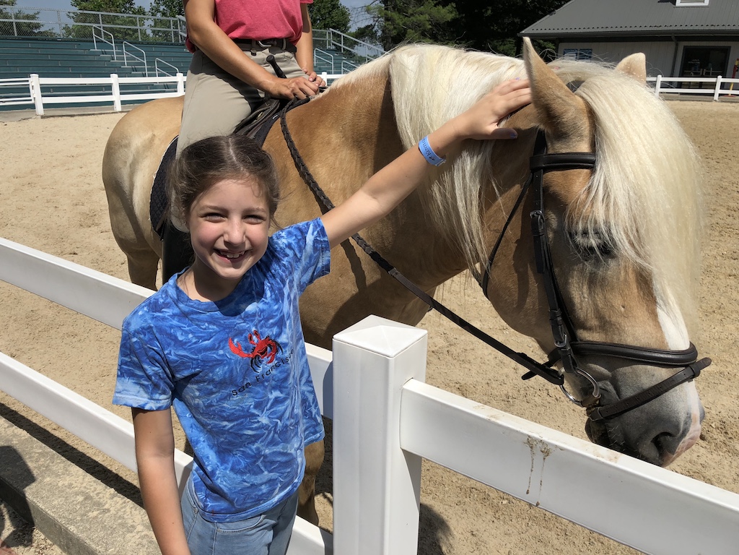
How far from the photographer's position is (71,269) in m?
2.19

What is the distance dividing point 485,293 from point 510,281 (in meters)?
0.15

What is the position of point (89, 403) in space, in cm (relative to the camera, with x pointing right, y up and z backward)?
(-122, -55, -237)

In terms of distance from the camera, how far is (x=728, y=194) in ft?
22.7

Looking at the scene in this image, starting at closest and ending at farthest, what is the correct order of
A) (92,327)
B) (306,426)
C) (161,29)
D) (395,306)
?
(306,426)
(395,306)
(92,327)
(161,29)

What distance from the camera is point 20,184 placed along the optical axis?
27.1 ft

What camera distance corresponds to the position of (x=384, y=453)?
123 centimetres

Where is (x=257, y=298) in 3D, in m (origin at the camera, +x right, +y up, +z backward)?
(-0.26, -0.05, -1.27)

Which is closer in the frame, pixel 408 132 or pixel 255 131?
pixel 408 132

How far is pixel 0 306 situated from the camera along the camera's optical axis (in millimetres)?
5164

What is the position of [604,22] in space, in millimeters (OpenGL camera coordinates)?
(11711, 12683, -26953)

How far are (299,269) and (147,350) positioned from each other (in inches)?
17.5

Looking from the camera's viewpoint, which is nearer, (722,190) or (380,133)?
(380,133)

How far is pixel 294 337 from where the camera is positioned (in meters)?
1.37

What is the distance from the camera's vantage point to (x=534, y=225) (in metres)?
1.47

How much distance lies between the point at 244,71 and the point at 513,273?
144 cm

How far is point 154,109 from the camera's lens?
352 cm

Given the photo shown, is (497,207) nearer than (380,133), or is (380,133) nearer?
(497,207)

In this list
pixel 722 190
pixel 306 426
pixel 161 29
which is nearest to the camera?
pixel 306 426

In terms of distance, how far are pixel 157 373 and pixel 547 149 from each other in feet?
3.67

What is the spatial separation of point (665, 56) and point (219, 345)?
31.4 meters

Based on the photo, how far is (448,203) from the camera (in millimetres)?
1708

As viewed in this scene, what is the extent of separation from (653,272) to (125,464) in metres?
2.03
